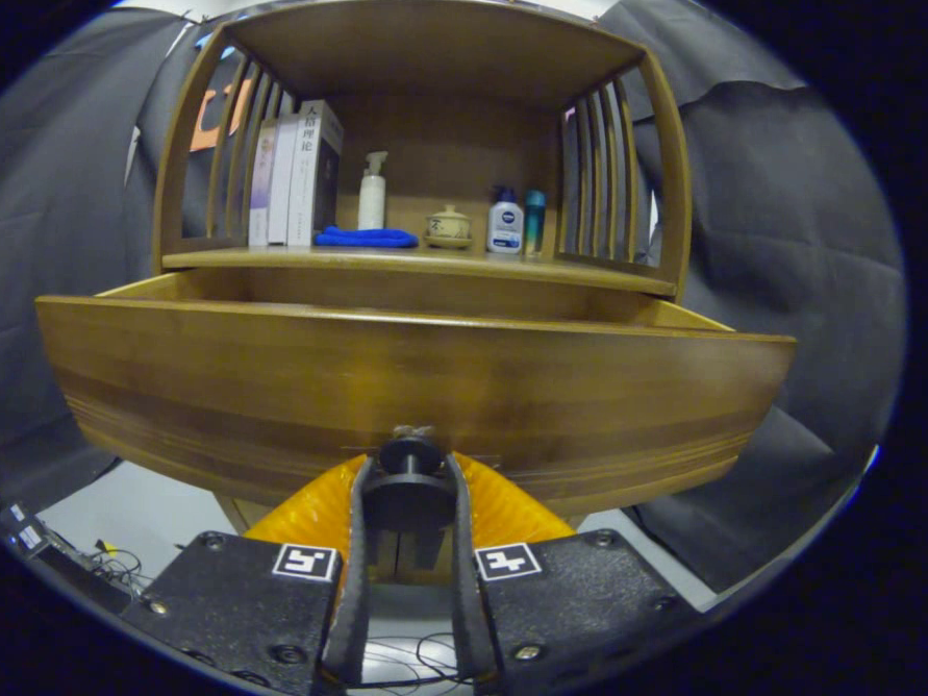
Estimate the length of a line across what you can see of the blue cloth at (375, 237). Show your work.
Physical span: about 14.7 cm
Endpoints: (316, 235), (417, 239)
Apparent span = sqrt((417 - 316)^2 + (239 - 235)^2) = 101 px
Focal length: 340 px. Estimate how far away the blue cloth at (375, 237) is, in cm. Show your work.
Distance = focal length * physical span / apparent span = 340 * 14.7 / 101 = 49.5 cm
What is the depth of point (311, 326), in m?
0.13
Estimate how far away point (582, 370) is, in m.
0.14
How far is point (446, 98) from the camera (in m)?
0.51
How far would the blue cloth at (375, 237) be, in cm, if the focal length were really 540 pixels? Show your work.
Distance = focal length * physical span / apparent span = 540 * 14.7 / 101 = 78.6 cm
